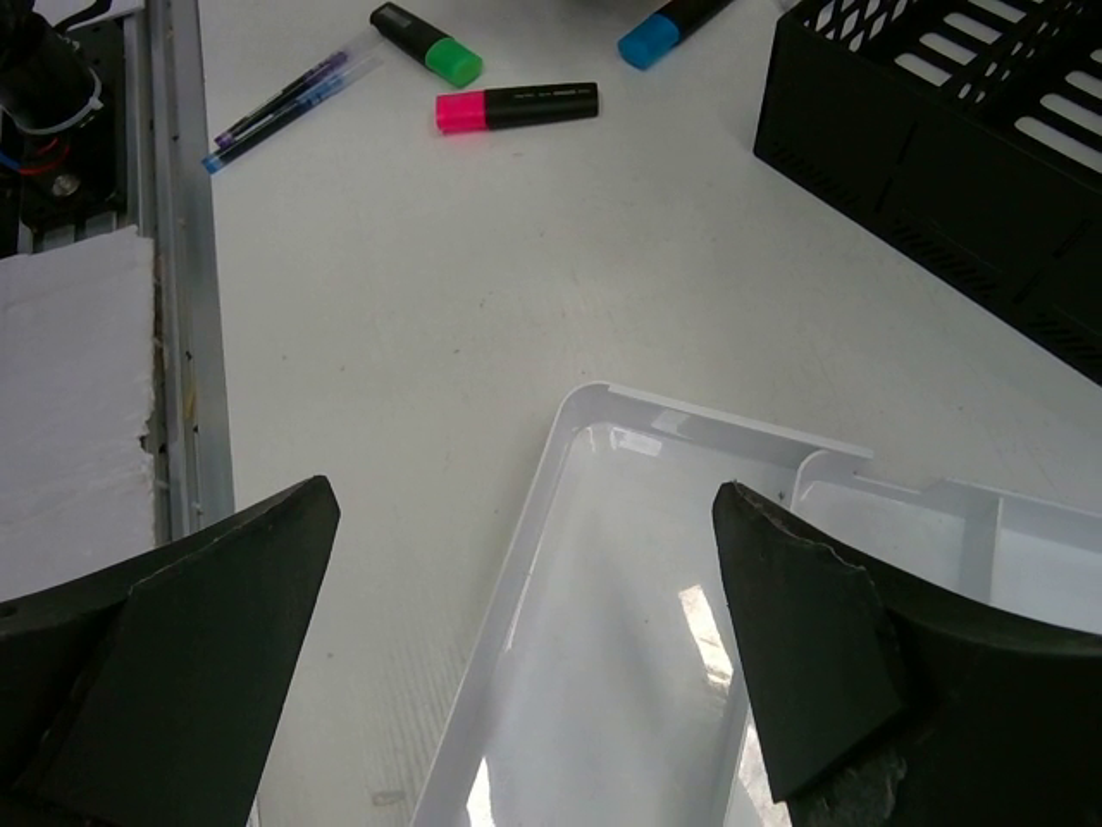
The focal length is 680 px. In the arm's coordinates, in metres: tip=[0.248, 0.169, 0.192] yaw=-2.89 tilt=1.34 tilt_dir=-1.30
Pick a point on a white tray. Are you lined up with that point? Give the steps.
White tray: at (598, 714)
Spot straight below the gripper: (575, 626)
Gap right in the picture ≈ 0.010 m
Gap up in the picture ≈ -0.037 m
Picture right, in the arm's axes = (cos(yaw), sin(yaw)) = (cos(-2.89), sin(-2.89)) = (-0.969, -0.249)
Picture up, in the arm's axes = (-sin(yaw), cos(yaw)) = (0.249, -0.969)
Move = gap right · picture right + gap up · picture up = 0.010 · (-0.969, -0.249) + (-0.037) · (0.249, -0.969) = (-0.019, 0.033) m
Target = tip + move = (0.248, 0.169) + (-0.019, 0.033) = (0.229, 0.202) m
Distance to move = √((-0.019)² + 0.033²) = 0.038 m
Lined up (within 0.02 m)? 0.038 ≥ 0.02, so no
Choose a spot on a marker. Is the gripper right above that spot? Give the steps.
Marker: at (422, 42)
Spot straight below the gripper: (575, 626)
Gap right in the picture ≈ -0.098 m
Gap up in the picture ≈ 0.385 m
Picture right, in the arm's axes = (cos(yaw), sin(yaw)) = (cos(-2.89), sin(-2.89)) = (-0.969, -0.249)
Picture up, in the arm's axes = (-sin(yaw), cos(yaw)) = (0.249, -0.969)
Move = gap right · picture right + gap up · picture up = -0.098 · (-0.969, -0.249) + 0.385 · (0.249, -0.969) = (0.191, -0.349) m
Target = tip + move = (0.248, 0.169) + (0.191, -0.349) = (0.439, -0.180) m
Distance to move = √(0.191² + (-0.349)²) = 0.398 m
Lined up (within 0.02 m)? 0.398 ≥ 0.02, so no
